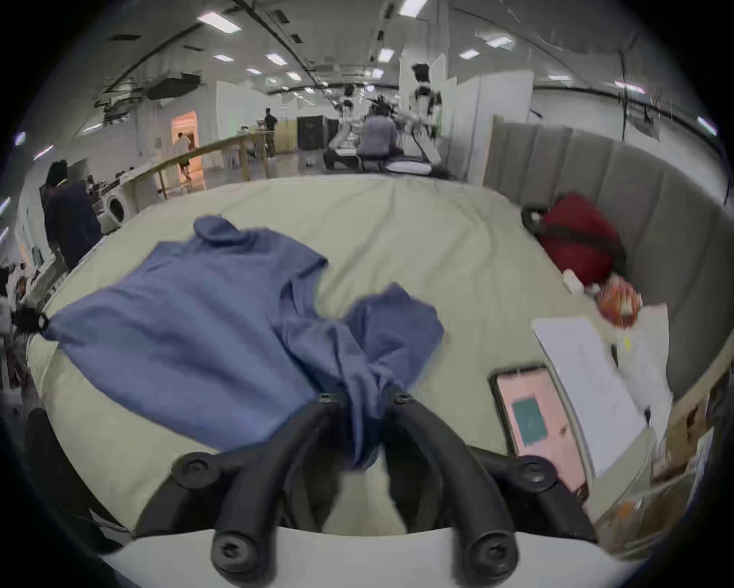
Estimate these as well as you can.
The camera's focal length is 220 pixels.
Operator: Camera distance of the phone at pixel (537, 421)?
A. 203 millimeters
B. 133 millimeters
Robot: B. 133 millimeters
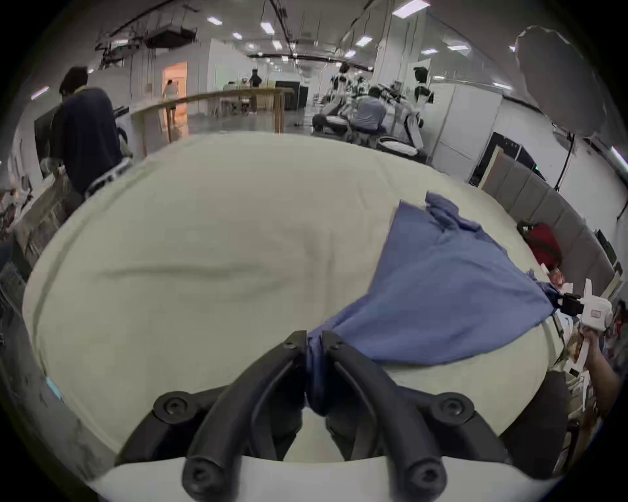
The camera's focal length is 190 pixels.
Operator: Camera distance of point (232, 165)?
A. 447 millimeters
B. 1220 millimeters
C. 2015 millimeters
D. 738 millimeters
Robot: A. 447 millimeters
